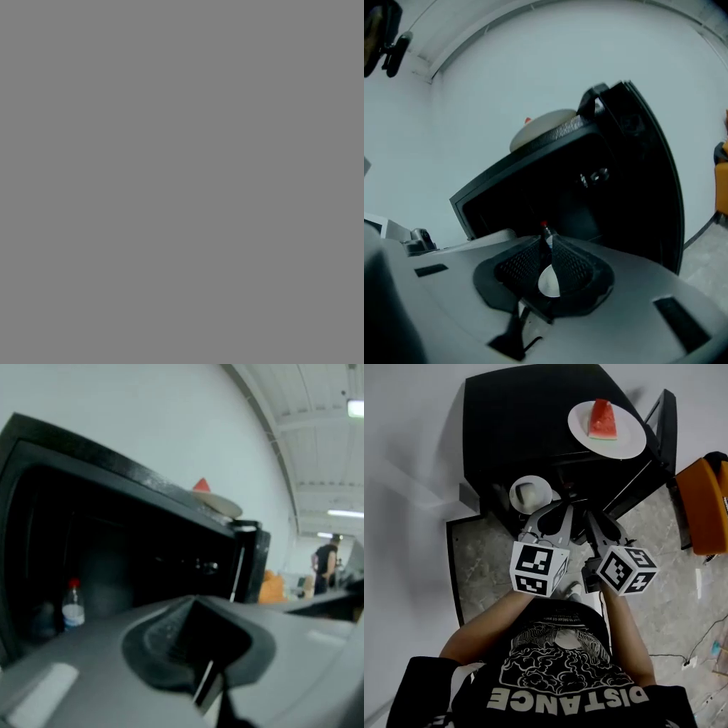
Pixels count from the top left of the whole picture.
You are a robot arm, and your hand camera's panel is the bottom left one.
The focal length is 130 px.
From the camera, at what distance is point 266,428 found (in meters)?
1.11

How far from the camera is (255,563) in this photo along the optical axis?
231mm

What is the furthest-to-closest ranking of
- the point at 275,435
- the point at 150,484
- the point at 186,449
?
the point at 275,435 → the point at 186,449 → the point at 150,484

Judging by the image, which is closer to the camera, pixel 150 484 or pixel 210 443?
pixel 150 484

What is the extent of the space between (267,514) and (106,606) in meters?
1.74

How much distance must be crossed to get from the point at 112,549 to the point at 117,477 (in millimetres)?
339

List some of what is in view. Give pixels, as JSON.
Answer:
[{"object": "red-capped bottle", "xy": [72, 608]}]

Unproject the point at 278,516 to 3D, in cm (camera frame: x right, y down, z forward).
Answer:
(156.0, -46.0, 169.7)

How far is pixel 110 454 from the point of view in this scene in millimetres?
83

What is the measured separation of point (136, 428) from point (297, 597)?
2.88 m

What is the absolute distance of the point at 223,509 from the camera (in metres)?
0.19

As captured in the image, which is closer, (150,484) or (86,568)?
(150,484)

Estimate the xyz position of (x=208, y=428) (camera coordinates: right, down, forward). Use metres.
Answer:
(0.143, -0.703, 0.571)

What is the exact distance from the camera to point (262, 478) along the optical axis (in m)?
1.14

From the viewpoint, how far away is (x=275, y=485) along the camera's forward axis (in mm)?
1478

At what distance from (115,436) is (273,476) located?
1.97 m

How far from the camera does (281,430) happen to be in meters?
1.00

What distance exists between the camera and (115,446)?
348 millimetres
